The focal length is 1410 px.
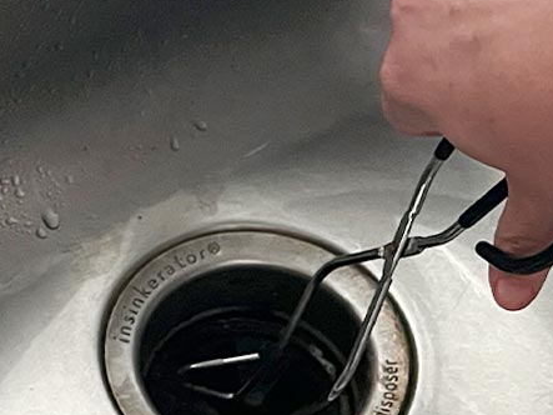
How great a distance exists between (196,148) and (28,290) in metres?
0.11

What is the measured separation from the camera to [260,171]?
2.35ft

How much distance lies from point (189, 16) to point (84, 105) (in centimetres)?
7

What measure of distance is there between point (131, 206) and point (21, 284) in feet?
0.22

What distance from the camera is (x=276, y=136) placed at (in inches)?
28.5

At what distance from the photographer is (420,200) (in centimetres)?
60

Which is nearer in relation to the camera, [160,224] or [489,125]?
[489,125]

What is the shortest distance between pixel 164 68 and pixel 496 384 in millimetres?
224

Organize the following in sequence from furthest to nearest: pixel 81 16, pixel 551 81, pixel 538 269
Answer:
pixel 81 16, pixel 538 269, pixel 551 81

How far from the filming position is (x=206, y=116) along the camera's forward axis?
717 mm

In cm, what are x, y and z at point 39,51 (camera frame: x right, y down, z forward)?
(-11, -7, 66)

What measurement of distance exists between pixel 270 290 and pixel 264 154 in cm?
7

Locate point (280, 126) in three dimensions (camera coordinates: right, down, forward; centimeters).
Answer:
(0, -4, 73)

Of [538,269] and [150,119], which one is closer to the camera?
[538,269]

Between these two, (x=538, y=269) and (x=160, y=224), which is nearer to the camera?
(x=538, y=269)

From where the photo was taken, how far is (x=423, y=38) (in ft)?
1.63

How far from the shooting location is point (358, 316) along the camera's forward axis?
68 centimetres

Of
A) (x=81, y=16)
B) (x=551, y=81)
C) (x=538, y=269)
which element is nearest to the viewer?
(x=551, y=81)

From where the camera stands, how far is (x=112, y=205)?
0.69 meters

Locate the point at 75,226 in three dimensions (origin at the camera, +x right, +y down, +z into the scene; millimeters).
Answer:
(-98, 9, 686)

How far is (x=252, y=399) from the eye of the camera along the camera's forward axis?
67cm

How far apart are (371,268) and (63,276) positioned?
0.15m

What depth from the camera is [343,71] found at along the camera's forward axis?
2.43 ft
